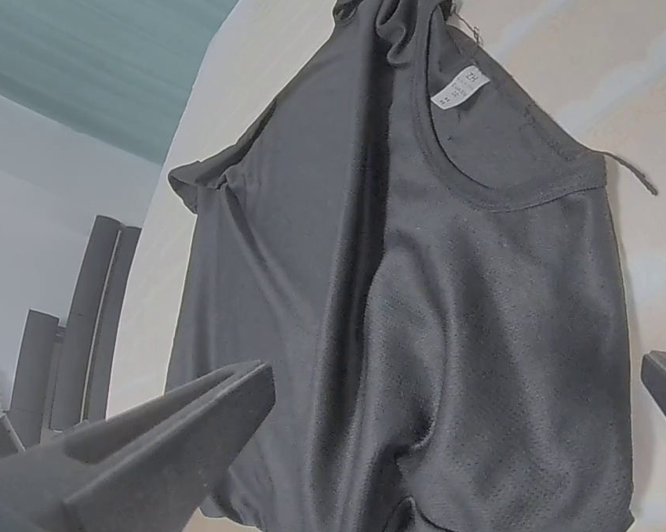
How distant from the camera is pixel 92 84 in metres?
2.030

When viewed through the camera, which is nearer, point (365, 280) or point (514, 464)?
point (514, 464)

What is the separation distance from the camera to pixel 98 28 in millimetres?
1708

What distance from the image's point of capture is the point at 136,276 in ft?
3.235

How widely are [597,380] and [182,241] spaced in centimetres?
65.6

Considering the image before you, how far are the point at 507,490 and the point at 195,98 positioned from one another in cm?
127.0

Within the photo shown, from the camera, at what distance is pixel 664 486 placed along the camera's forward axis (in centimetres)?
9.8

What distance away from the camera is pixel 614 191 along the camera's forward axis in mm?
124

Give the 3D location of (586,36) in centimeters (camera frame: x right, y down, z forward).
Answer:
(11.4, -10.3, 14.1)

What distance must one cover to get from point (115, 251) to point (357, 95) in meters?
2.472

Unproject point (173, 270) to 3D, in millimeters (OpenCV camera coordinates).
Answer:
(-257, 14, 671)

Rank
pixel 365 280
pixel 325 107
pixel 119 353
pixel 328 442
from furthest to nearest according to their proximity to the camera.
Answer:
pixel 119 353 → pixel 325 107 → pixel 365 280 → pixel 328 442

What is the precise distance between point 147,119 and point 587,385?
261.2 centimetres

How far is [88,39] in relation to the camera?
176.3 centimetres

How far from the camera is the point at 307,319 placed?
275mm

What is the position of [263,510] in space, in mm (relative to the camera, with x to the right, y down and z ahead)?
(-55, 174, 286)

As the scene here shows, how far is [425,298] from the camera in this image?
0.189m

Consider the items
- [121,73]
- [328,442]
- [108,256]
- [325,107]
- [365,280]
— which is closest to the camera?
[328,442]

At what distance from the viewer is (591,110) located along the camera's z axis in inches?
5.34

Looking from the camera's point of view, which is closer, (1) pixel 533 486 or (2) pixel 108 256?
(1) pixel 533 486

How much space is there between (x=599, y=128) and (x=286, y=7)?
2.157ft

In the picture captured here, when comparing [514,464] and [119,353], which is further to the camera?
[119,353]

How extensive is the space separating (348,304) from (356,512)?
0.103m
